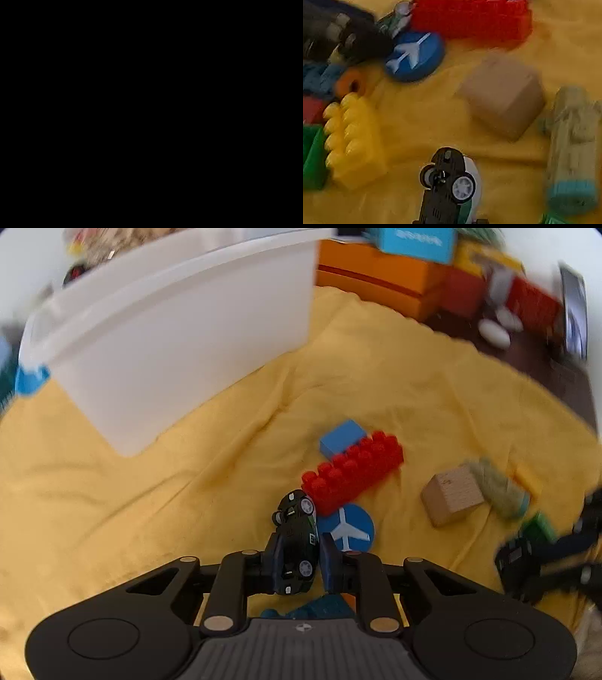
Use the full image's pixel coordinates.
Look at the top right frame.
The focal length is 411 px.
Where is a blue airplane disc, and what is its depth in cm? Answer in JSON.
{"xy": [416, 54], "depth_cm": 24.7}
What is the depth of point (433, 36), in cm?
25.0
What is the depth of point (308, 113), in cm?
23.2
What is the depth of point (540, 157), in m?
0.189
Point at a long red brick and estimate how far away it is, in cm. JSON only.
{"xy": [471, 19], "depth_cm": 23.9}
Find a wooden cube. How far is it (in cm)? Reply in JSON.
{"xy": [503, 95], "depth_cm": 18.6}
